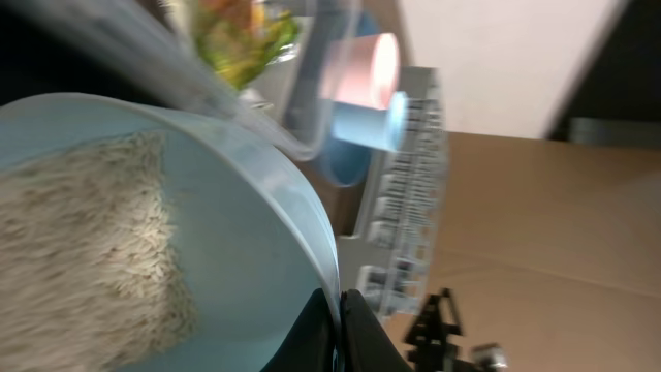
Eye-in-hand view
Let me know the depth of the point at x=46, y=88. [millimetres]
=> 157 millimeters
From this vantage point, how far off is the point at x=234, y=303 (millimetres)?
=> 153 millimeters
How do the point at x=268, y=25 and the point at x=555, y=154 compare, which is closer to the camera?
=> The point at x=268, y=25
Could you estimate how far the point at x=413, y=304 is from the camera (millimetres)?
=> 911 millimeters
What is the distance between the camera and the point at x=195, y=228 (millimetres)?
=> 148 millimeters
